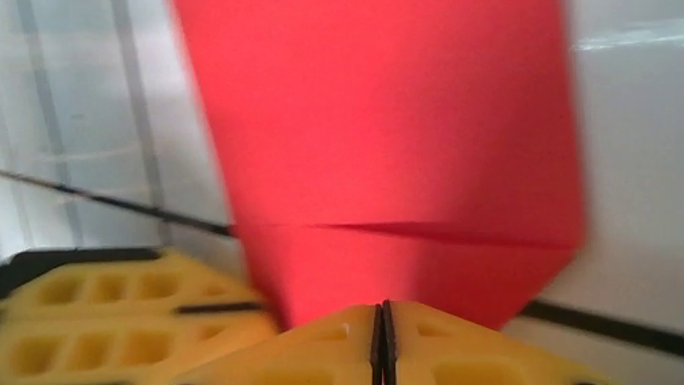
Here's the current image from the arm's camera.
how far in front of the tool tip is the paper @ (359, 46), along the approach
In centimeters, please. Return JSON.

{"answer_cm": 2.9}

